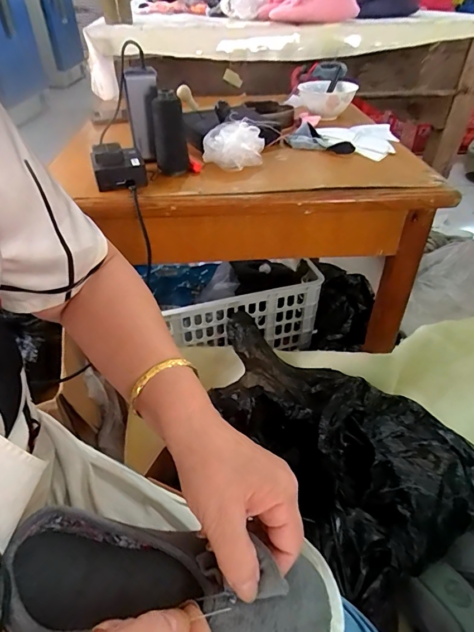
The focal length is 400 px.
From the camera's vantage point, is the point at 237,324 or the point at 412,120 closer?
the point at 237,324

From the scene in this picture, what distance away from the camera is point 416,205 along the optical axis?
1.902 feet

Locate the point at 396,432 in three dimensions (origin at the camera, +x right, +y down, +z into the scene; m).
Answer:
(0.288, 0.211, 0.716)

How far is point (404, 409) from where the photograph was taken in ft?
2.475

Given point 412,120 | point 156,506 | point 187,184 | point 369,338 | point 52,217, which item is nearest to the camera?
point 52,217

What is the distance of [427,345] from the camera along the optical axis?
40.74 inches

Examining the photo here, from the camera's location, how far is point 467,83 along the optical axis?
1105 mm

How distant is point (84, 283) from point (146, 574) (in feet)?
0.785

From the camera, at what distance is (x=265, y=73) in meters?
1.024

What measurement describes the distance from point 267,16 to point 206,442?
116.0 centimetres

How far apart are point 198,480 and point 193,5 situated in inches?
65.93

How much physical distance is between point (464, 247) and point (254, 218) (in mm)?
962

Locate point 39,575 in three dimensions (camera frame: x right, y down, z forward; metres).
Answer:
(-0.145, 0.191, 0.291)

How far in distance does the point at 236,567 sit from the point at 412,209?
530 millimetres

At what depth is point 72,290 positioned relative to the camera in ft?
1.108

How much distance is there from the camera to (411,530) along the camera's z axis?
540 mm

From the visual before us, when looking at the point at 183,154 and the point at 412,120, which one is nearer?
the point at 183,154

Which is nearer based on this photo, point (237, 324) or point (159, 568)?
point (159, 568)

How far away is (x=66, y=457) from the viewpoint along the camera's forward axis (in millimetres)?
382

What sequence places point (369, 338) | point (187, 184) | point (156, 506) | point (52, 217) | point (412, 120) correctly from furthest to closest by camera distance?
point (412, 120) > point (369, 338) > point (187, 184) > point (156, 506) > point (52, 217)

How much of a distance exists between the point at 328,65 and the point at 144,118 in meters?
0.567

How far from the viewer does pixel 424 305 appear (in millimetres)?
1210

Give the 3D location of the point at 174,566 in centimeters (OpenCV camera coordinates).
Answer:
(-4.8, 19.2, 30.5)
